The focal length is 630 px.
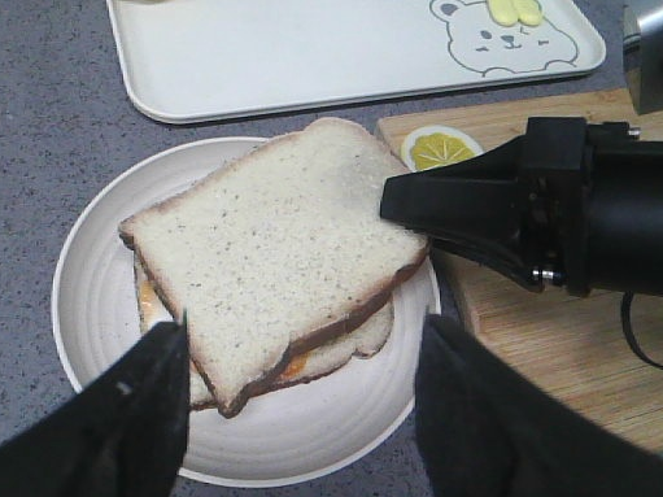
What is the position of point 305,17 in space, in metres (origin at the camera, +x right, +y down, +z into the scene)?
(-0.020, -0.179, 0.486)

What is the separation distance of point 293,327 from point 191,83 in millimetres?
213

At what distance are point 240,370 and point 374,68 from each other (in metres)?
0.270

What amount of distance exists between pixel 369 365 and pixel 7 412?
0.178 metres

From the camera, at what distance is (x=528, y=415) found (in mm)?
84

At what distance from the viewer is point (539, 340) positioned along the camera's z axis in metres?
0.357

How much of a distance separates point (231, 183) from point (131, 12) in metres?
0.199

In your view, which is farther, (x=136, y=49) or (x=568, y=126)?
(x=136, y=49)

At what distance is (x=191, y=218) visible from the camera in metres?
0.322

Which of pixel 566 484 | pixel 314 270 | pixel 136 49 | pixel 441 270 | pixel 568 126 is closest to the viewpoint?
pixel 566 484

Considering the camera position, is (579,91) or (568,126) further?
(579,91)

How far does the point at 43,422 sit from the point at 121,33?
0.408 m

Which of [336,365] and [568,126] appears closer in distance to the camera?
[568,126]

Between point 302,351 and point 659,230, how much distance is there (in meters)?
0.159

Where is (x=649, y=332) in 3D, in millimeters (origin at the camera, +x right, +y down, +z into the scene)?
(179, 47, 374)

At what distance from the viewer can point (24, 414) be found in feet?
0.983

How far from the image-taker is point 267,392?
0.321 m

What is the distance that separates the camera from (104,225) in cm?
34.1

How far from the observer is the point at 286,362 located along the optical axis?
0.301 m

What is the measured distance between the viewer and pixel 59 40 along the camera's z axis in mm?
427

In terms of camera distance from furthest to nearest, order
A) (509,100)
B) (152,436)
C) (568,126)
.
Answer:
(509,100) > (568,126) > (152,436)

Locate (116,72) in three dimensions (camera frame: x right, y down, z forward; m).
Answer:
(-0.146, -0.120, 0.421)

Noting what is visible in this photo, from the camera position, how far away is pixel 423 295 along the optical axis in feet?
1.150
